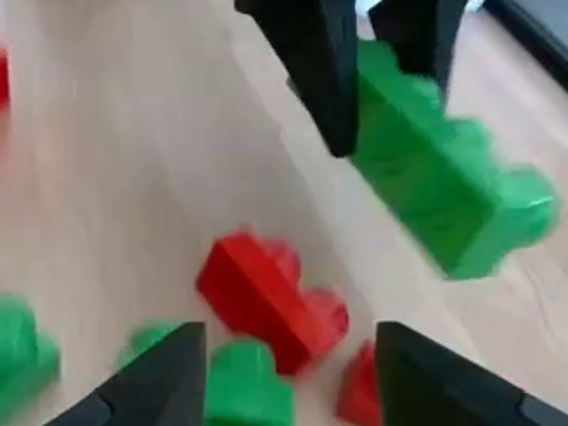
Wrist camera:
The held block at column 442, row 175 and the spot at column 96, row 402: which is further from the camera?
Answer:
the held block at column 442, row 175
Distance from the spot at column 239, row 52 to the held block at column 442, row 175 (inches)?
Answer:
9.6 in
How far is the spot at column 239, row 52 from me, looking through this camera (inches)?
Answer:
15.5 in
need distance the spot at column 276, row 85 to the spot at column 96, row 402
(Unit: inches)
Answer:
13.0 in
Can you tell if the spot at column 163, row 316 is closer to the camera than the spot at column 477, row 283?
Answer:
yes
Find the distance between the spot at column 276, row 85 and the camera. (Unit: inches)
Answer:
15.0 in
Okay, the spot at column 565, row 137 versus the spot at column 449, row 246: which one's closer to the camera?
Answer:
the spot at column 449, row 246
